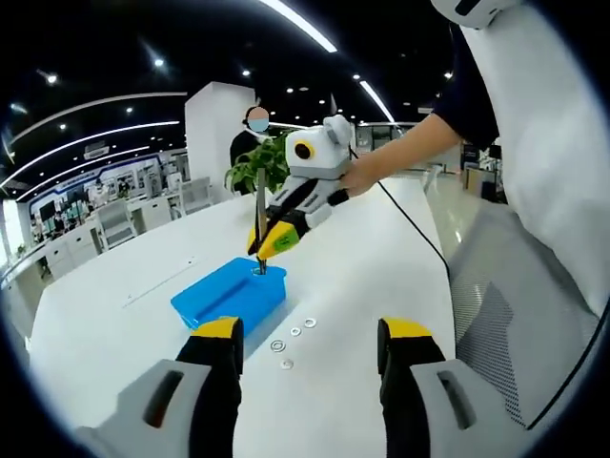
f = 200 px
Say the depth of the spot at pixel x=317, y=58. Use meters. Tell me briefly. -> The spot at pixel x=317, y=58 appears at a camera distance of 2.546 meters.
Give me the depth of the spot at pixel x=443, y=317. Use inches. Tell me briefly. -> Seen from the camera, the spot at pixel x=443, y=317 lies at a depth of 9.2 inches.
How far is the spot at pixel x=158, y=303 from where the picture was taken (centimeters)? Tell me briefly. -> The z-distance from the camera to the spot at pixel x=158, y=303 is 30.1 centimeters.
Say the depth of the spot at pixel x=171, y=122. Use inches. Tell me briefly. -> The depth of the spot at pixel x=171, y=122 is 142.8 inches.
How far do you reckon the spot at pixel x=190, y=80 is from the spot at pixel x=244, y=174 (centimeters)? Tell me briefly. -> distance from the spot at pixel x=190, y=80 to the spot at pixel x=244, y=174 is roughly 348.0 centimeters
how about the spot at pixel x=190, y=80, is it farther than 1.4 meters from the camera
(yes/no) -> Yes.
